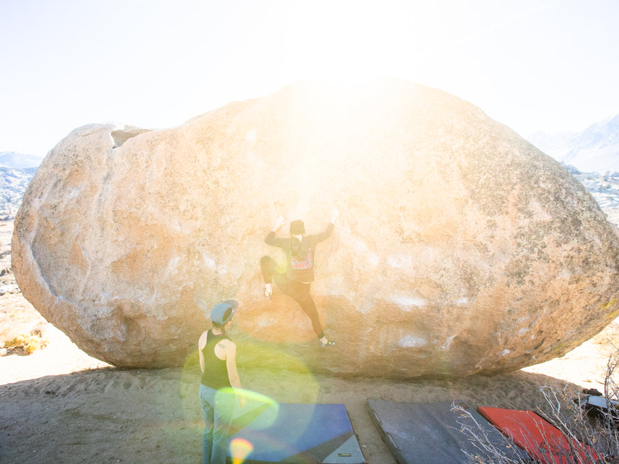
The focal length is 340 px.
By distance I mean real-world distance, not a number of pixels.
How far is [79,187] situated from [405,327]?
17.9ft

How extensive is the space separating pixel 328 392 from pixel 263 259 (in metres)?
2.35

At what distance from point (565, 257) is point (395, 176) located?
8.11 ft

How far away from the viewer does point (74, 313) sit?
16.7 ft

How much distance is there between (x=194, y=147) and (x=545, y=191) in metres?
5.06

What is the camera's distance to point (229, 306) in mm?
3274

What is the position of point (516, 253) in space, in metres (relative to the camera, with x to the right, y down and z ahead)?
(2.75, 0.29, 4.42)

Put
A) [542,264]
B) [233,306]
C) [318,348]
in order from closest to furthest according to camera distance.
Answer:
1. [233,306]
2. [542,264]
3. [318,348]

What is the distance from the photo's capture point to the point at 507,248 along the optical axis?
4.44m

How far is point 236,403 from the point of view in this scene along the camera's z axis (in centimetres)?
336

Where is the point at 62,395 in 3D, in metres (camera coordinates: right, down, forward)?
(-3.83, 2.54, 5.32)

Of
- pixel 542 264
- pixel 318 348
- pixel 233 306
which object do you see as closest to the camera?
pixel 233 306

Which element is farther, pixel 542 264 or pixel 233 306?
pixel 542 264

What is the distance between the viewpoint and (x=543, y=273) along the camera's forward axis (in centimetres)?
440

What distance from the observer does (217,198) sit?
5003mm

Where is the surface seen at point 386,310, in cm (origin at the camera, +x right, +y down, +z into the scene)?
(106, 109, 463)

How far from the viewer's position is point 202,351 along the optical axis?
3.32 meters

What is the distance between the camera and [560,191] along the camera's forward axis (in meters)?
4.49

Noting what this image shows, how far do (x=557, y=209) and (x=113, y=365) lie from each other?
7515mm

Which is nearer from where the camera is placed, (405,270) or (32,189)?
(405,270)

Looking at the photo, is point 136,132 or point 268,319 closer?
point 268,319

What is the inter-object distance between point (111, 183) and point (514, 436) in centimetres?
653

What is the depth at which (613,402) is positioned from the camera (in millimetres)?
4364
